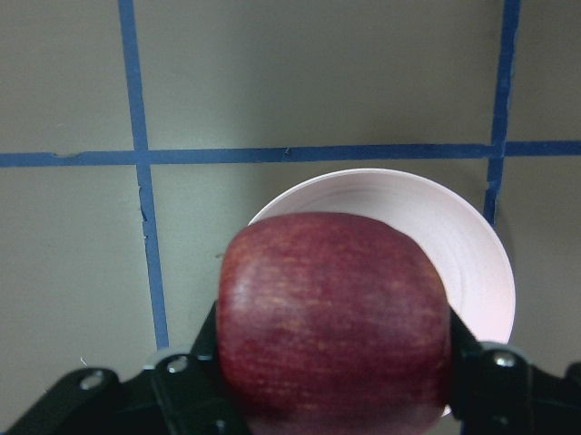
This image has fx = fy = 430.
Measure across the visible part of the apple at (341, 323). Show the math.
Real size: about 6.4 cm
Edge pixels: (217, 323), (448, 323)
Size in pixels = 448 - 217 = 231 px
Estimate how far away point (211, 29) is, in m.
0.271
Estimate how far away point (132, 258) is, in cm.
31.5
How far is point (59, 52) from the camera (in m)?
0.279
